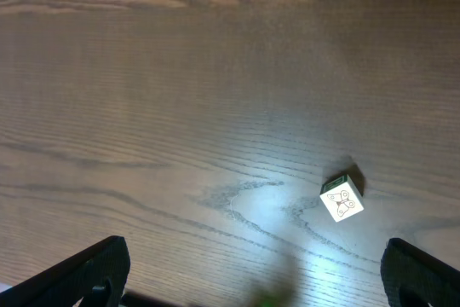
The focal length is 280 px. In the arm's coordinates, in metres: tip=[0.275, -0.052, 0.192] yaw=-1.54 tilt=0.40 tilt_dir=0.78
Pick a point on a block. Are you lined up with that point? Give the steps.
Block: at (340, 194)
Going straight down, the gripper lands at: (306, 154)
Error right in the image ~ 0.036 m
Error up in the image ~ -0.031 m
Image right, in the arm's axes = (cos(yaw), sin(yaw)) = (cos(-1.54), sin(-1.54)) = (0.031, -1.000)
Image up, in the arm's axes = (-sin(yaw), cos(yaw)) = (1.000, 0.031)
Move = error right * image right + error up * image up = 0.036 * (0.031, -1.000) + (-0.031) * (1.000, 0.031) = (-0.030, -0.037) m
Target = tip + move = (0.275, -0.052) + (-0.030, -0.037) = (0.245, -0.089) m
Length of the move = sqrt((-0.030)**2 + (-0.037)**2) = 0.048 m
Lined up (within 0.02 m)? 0.048 >= 0.02, so no
